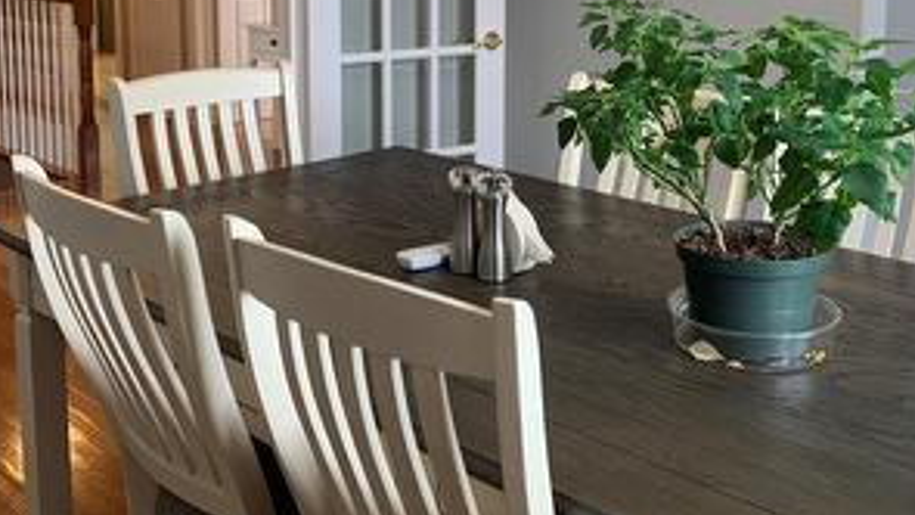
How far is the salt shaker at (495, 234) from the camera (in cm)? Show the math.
Edges: (495, 170), (493, 284)
Real span ≈ 17.5 cm
Span in the image = √((495 − 493)² + (284 − 170)²) = 114 px
Focal length ≈ 1170 px
Distance = focal length × real span ÷ span in the image = 1170 × 17.5 ÷ 114 = 179.6 cm
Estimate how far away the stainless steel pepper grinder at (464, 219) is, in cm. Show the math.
Edges: (465, 163), (459, 274)
Real span ≈ 17.3 cm
Span in the image = √((465 − 459)² + (274 − 163)²) = 111 px
Distance = focal length × real span ÷ span in the image = 1170 × 17.3 ÷ 111 = 182.4 cm
